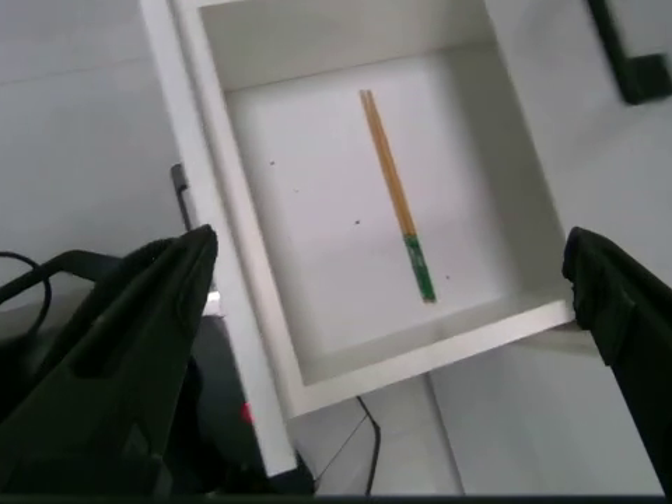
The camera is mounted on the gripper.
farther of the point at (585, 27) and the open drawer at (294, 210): open drawer at (294, 210)
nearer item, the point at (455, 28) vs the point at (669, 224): point at (669, 224)
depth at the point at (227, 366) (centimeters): 58.2
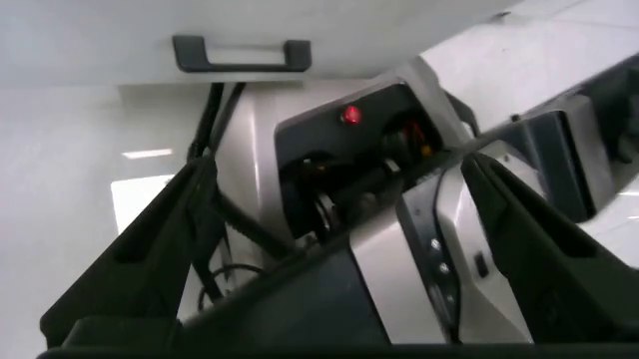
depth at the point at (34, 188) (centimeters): 51.3
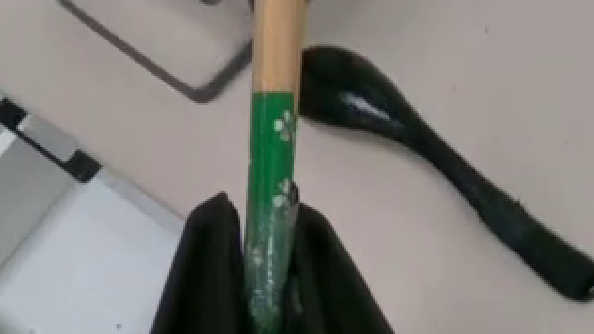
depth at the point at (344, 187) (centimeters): 29.8
